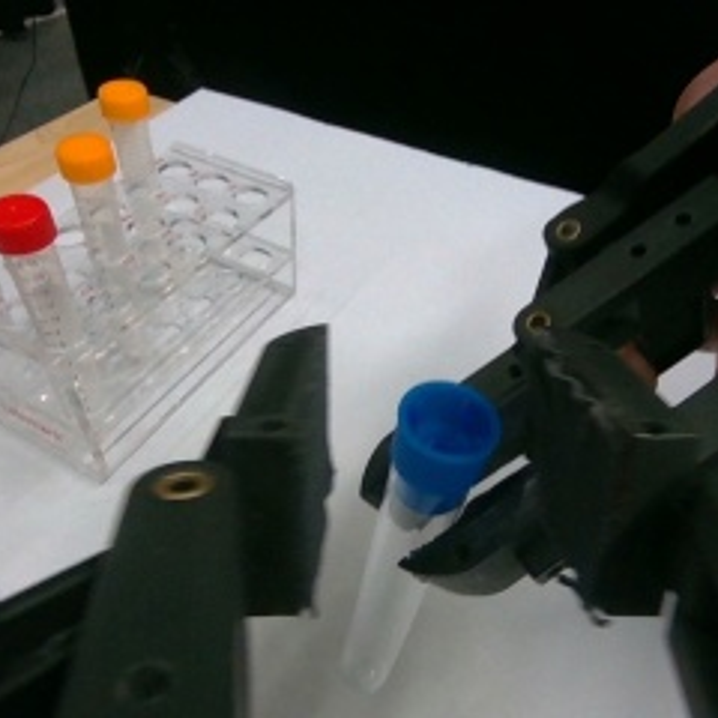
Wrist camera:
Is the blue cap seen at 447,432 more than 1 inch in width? No.
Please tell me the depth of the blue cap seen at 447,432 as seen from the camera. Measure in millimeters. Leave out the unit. 109
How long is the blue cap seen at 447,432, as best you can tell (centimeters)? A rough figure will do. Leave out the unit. 2
